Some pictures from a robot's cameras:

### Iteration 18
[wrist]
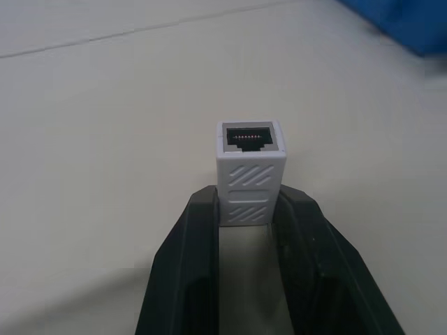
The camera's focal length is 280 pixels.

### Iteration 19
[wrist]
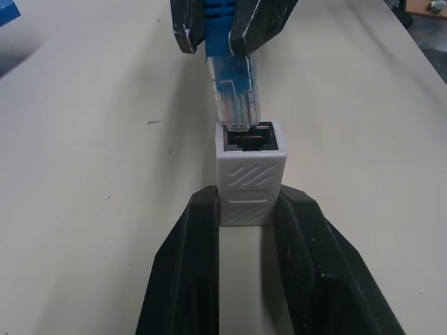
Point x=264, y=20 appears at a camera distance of 68 millimeters.
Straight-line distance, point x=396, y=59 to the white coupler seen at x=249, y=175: 156 millimeters.
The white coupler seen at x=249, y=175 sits 82 millimeters from the camera.

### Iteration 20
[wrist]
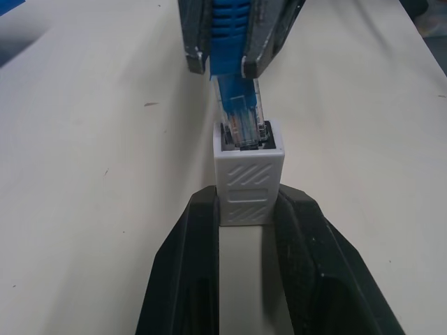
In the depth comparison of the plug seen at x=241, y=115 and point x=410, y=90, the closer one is the plug seen at x=241, y=115.
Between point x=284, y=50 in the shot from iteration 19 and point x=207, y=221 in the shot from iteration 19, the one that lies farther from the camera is point x=284, y=50 in the shot from iteration 19.
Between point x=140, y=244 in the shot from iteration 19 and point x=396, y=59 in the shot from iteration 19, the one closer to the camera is point x=140, y=244 in the shot from iteration 19.
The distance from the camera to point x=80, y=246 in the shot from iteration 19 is 95 millimeters.
